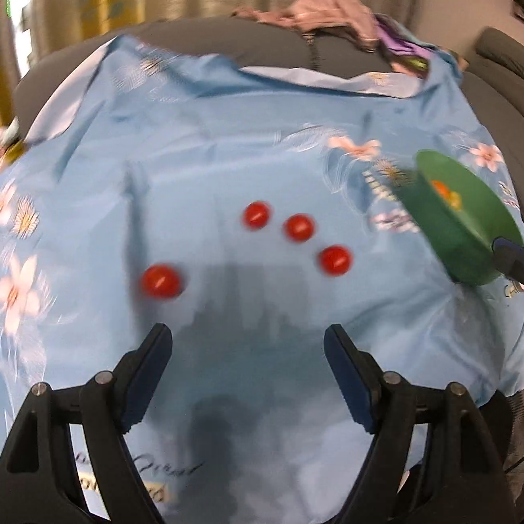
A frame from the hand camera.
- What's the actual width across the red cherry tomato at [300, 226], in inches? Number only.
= 1.1
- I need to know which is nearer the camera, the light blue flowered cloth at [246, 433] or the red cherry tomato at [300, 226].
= light blue flowered cloth
